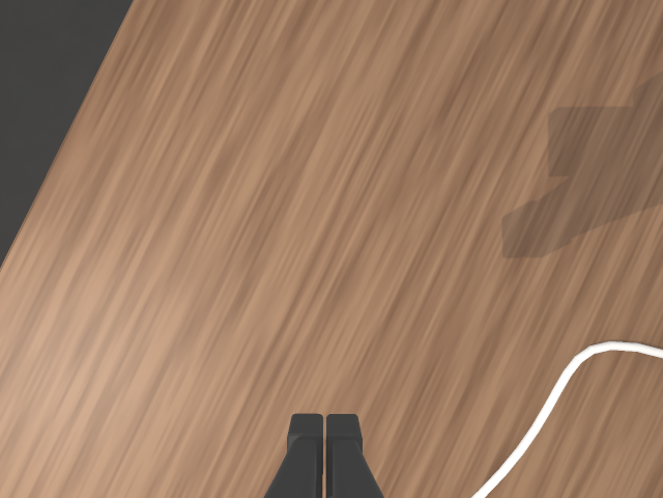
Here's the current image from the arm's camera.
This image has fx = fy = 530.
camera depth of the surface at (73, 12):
117.2 cm
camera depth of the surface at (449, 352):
29.3 cm
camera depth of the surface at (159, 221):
27.9 cm
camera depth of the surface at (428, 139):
29.1 cm
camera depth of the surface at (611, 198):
30.0 cm
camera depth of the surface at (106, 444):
27.8 cm
